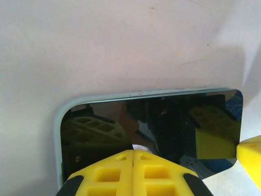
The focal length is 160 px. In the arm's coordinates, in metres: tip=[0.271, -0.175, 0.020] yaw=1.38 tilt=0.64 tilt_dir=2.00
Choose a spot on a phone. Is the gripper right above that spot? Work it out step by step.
Phone: at (162, 122)
Spot straight below the gripper: (125, 151)
Gap right in the picture ≈ 0.023 m
Gap up in the picture ≈ 0.017 m
Picture right, in the arm's axes = (cos(yaw), sin(yaw)) = (cos(1.38), sin(1.38)) = (0.190, 0.982)
Picture up, in the arm's axes = (-sin(yaw), cos(yaw)) = (-0.982, 0.190)
Move = gap right * picture right + gap up * picture up = 0.023 * (0.190, 0.982) + 0.017 * (-0.982, 0.190) = (-0.012, 0.026) m
Target = tip + move = (0.271, -0.175) + (-0.012, 0.026) = (0.259, -0.149) m
Distance to move = sqrt((-0.012)^2 + 0.026^2) = 0.029 m
Lined up (within 0.02 m)? 0.029 >= 0.02, so no
